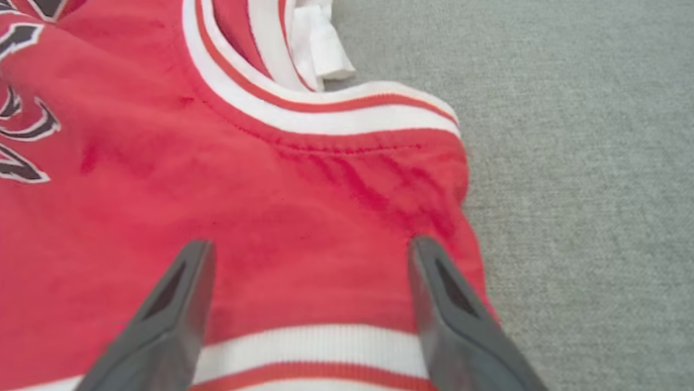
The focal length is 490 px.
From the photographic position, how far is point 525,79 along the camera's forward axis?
0.598 ft

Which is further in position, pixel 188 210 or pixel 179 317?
pixel 188 210

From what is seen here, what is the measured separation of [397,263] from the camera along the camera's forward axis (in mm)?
117

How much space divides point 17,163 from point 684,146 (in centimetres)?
21.3

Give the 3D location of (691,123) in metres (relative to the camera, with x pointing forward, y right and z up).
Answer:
(0.156, 0.107, 0.022)

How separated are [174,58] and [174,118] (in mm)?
44

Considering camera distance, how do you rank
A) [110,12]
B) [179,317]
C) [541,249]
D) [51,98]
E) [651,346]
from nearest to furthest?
[179,317] < [651,346] < [541,249] < [51,98] < [110,12]

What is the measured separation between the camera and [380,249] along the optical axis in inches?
4.77

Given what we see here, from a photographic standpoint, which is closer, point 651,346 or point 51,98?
point 651,346

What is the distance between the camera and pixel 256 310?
0.107m

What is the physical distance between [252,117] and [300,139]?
0.066ft

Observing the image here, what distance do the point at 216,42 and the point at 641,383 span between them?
16.2 cm

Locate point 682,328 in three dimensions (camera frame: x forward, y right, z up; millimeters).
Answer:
(106, 74, -29)

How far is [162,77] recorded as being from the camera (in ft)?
0.573

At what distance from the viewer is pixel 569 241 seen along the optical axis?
0.126 metres

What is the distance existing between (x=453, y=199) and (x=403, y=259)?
2.2cm

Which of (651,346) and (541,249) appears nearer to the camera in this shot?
(651,346)

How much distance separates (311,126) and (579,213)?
0.260 feet

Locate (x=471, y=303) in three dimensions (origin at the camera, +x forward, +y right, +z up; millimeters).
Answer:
(89, 23, -20)

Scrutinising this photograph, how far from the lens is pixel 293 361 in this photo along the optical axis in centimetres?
9.6

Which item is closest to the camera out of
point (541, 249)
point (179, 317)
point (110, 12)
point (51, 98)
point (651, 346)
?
point (179, 317)

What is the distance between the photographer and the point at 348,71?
0.189 meters

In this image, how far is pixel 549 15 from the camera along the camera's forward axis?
8.78 inches
